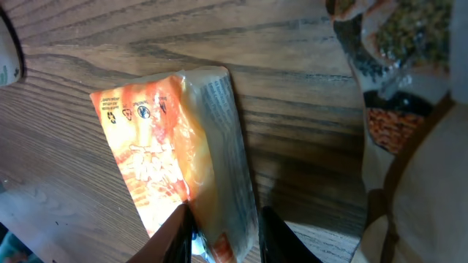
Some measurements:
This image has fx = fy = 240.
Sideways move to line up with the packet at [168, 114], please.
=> 0.019 metres left or so.
